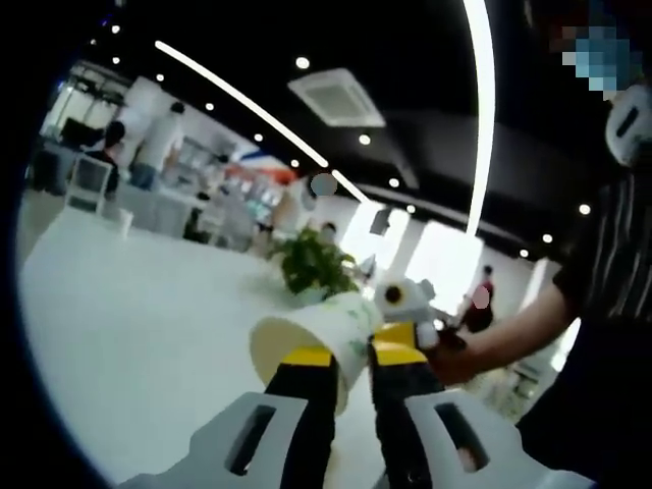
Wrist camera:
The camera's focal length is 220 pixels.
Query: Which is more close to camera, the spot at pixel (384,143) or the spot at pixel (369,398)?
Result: spot at pixel (369,398)
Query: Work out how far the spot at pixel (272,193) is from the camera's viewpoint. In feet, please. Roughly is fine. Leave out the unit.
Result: 18
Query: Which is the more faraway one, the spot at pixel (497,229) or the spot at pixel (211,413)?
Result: spot at pixel (497,229)
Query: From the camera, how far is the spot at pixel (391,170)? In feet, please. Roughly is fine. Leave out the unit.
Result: 14
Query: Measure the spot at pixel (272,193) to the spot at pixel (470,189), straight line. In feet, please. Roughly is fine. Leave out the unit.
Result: 16
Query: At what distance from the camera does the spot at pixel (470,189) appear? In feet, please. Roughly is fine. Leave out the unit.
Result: 11
